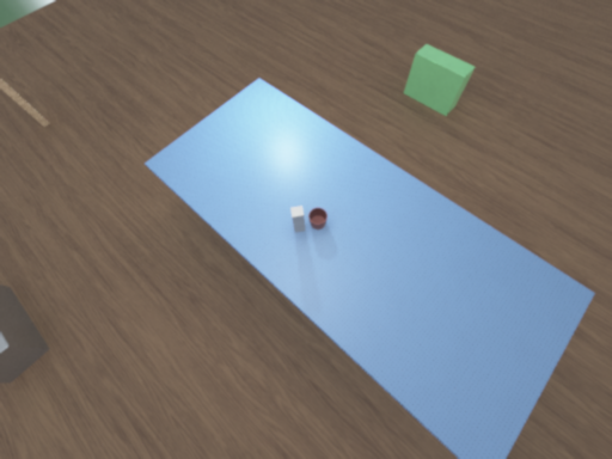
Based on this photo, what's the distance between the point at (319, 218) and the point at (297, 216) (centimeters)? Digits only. 15
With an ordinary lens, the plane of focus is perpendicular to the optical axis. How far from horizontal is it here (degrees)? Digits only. 25
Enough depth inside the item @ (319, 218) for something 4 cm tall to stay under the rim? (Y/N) Y
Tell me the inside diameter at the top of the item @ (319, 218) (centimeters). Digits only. 6
